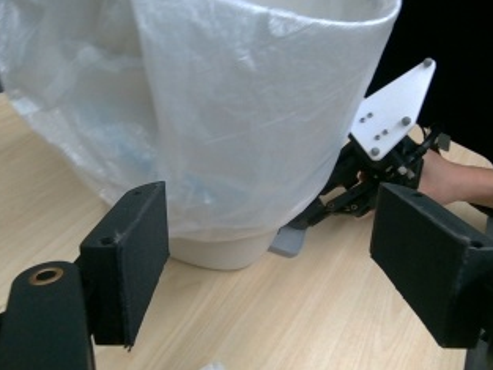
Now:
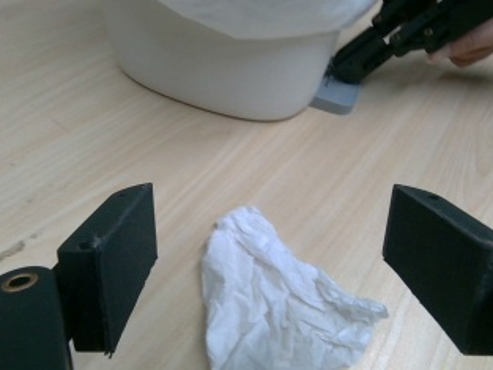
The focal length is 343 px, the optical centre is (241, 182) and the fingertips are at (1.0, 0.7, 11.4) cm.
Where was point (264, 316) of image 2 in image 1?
out of view
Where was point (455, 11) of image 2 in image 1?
[372, 192]
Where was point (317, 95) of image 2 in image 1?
[271, 245]
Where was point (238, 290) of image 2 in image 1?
out of view
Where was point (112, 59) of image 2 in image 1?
[100, 206]
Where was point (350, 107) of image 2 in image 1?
[297, 253]
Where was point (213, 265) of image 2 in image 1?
out of view
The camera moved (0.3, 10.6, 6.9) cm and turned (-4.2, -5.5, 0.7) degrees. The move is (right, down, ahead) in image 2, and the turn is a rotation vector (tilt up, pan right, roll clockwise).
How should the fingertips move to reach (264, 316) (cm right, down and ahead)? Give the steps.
In image 1: out of view, so can't triangulate
Estimated depth: about 17.3 cm
Right of the camera = (x - centre x) * depth / focal length = (264 - 241) * 17.3 / 343 = 1.2 cm
Down from the camera = (y - centre y) * depth / focal length = (316 - 182) * 17.3 / 343 = 6.8 cm
From the fingertips = (right, down, depth) - fingertips = (1.2, 6.8, 17.3) - (1.0, 0.7, 11.4) = (0.2, 6.1, 5.9) cm
Between the fingers? no
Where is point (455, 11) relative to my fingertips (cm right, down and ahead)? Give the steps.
In image 1: (372, 192)
Lens distortion: small
Without the rotation = (372, 192) rotated by (4.2, 5.5, -0.7) degrees = (411, 165)
Disparity in y = 165 - 11 = 154 px
Pixels from centre = 165 - 182 = -17 px
Depth = (focal length * move down - pixels from centre * move ahead) / disparity = (343 * 10.6 - (-17) * 6.9) / 154 = (3635.8 - (-117.3)) / 154 = 3753.1 / 154 = 24.4 cm
Right of the camera: about 15.5 cm
Down from the camera: about -12.3 cm
From the fingertips = (right, down, depth) - fingertips = (15.5, -12.3, 24.4) - (1.0, 0.7, 11.4) = (14.5, -13.0, 13.0) cm
Between the fingers? no
